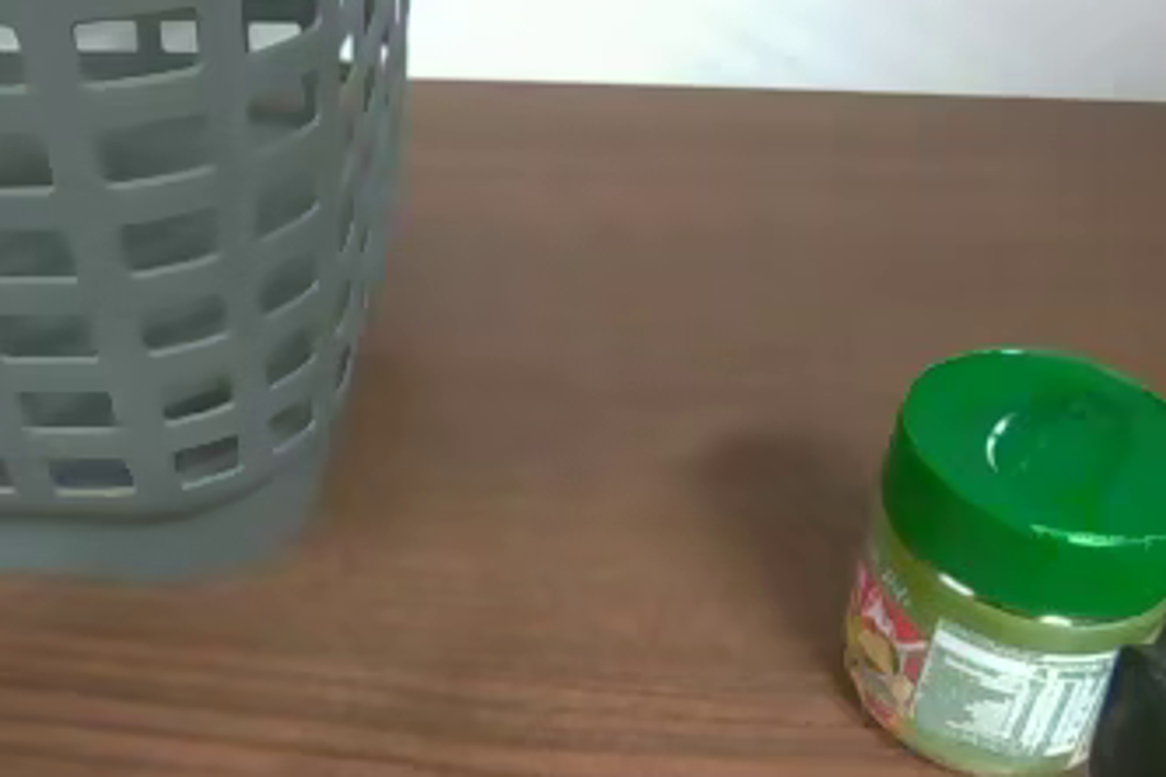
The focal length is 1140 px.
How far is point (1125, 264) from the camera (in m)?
0.46
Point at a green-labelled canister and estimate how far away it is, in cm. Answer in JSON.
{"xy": [1052, 470], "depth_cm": 23.5}
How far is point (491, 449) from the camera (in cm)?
36.1
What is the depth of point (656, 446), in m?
0.36
